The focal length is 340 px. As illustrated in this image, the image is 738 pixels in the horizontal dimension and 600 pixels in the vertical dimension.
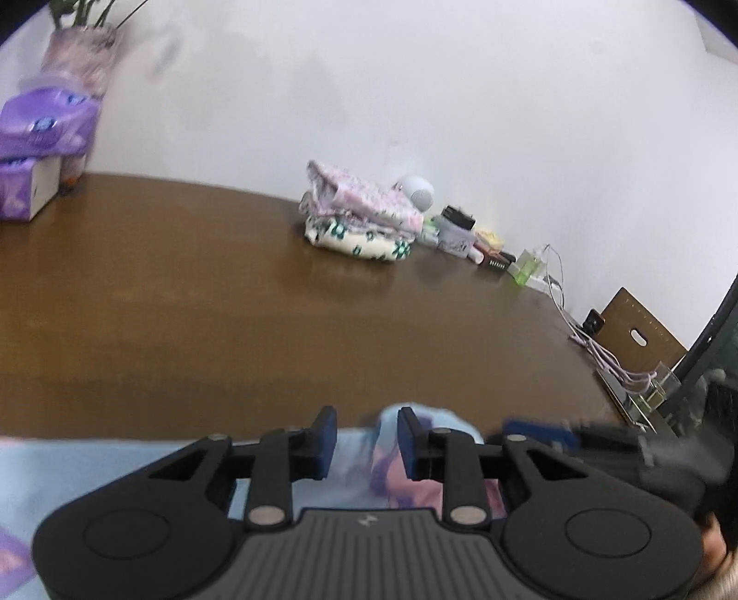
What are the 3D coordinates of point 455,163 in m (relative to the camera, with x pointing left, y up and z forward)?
(-0.197, 0.398, 0.721)

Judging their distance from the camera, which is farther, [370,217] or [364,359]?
[370,217]

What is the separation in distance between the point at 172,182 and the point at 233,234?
0.21 m

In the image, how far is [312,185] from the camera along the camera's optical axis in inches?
18.44

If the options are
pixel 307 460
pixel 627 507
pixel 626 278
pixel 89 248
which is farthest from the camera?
pixel 626 278

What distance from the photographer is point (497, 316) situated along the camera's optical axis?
0.58 meters

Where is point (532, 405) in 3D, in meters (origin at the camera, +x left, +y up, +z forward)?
(-0.197, -0.087, 0.383)

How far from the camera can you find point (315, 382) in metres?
0.27

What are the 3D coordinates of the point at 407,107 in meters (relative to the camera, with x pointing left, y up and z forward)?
(-0.074, 0.458, 0.588)

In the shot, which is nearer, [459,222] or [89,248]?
[89,248]

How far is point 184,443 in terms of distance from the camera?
0.17 m

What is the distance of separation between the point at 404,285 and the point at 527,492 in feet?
1.47

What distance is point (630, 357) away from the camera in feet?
3.42

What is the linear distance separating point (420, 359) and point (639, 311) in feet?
4.01

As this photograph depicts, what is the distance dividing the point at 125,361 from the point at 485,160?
83.4 centimetres

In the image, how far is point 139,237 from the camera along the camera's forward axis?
0.31 m

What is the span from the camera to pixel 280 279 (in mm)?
367

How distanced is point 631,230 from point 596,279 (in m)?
0.28

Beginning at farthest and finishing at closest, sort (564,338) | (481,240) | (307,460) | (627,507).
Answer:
(481,240) → (564,338) → (307,460) → (627,507)

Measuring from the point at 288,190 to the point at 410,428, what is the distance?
1.986 feet

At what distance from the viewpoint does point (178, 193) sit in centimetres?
43.8

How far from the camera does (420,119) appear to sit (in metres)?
0.62
